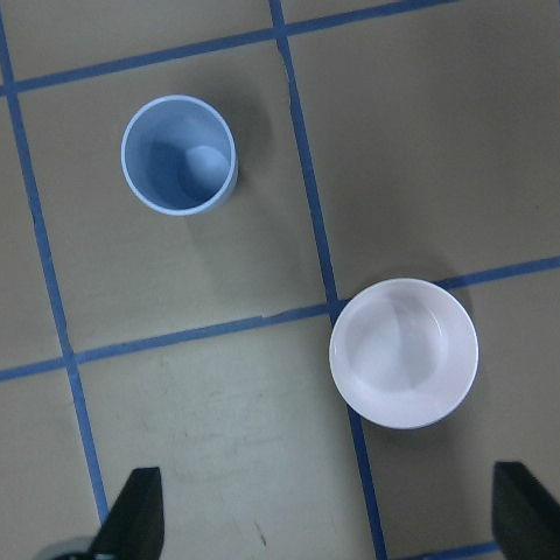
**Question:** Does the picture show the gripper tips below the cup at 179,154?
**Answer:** Yep.

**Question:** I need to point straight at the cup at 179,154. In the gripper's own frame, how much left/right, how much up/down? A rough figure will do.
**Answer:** Move 0.10 m left and 0.13 m up.

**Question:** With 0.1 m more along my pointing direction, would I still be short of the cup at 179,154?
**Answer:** Yep.

